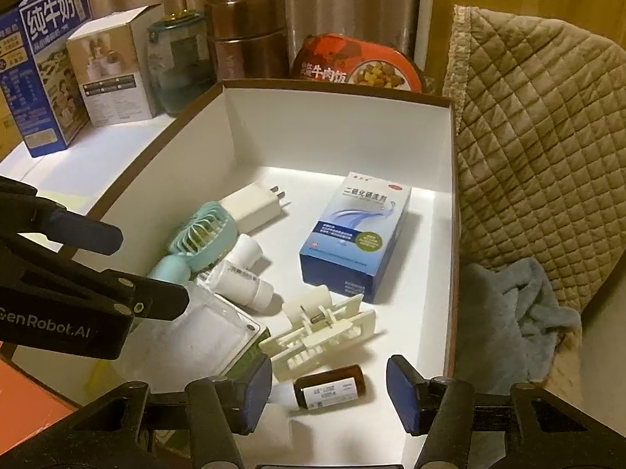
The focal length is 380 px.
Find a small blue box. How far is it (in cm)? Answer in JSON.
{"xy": [348, 249], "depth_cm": 30.3}
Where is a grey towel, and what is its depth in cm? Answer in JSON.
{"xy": [512, 319], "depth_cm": 50.3}
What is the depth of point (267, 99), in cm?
36.7
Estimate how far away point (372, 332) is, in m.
0.290
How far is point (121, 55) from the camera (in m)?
0.449
